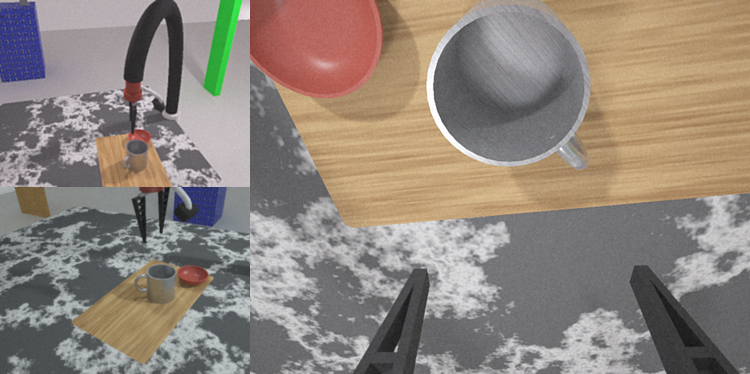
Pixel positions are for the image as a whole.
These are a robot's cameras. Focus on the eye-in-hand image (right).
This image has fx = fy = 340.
The spot at pixel <311, 180> is farther from the camera than the bowl at <316, 44> by seven centimetres.
Relative to the camera, the mug at <511, 85> sits at a depth of twenty-five centimetres.
Measured point to point, the bowl at <316, 44> and the mug at <511, 85> are fourteen centimetres apart.
